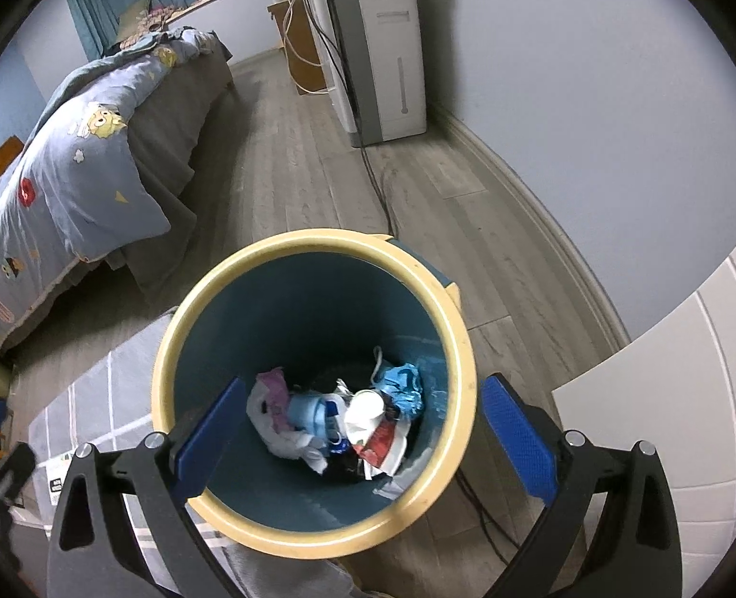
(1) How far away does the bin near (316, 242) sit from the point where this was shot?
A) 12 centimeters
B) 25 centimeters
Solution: B
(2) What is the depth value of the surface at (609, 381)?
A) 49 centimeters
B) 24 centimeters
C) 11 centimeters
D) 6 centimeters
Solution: B
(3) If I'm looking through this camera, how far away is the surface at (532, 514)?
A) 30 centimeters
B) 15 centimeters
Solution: A
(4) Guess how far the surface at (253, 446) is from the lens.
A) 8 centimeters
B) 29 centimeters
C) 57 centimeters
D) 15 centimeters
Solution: B
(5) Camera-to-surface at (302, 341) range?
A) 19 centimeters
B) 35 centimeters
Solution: B
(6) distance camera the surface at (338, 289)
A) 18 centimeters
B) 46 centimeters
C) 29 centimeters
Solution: C
